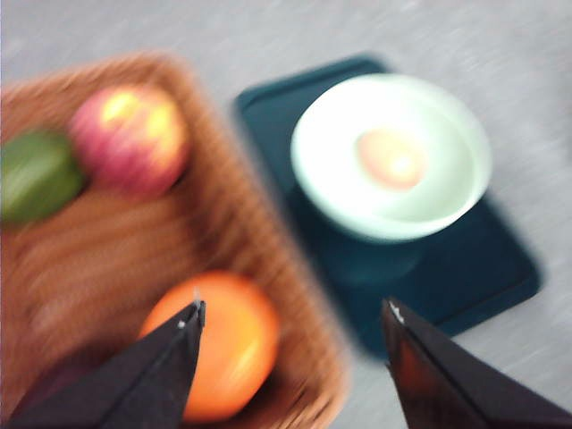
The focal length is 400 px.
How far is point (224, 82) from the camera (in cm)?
39.2
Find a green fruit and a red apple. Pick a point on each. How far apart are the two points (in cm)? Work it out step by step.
Green fruit: pixel (42, 176), depth ≈ 27.1 cm
Red apple: pixel (128, 131), depth ≈ 26.3 cm
Difference in the image plane ≈ 6.6 cm
Depth difference = 27.1 − 26.3 = 0.8 cm
Straight-line distance = √(difference in the image plane² + depth difference²) = √(6.6² + 0.8²) = 6.6 cm
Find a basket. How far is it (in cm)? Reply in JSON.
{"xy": [86, 272], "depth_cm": 28.9}
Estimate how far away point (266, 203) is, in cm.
33.6
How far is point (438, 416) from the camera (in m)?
0.09
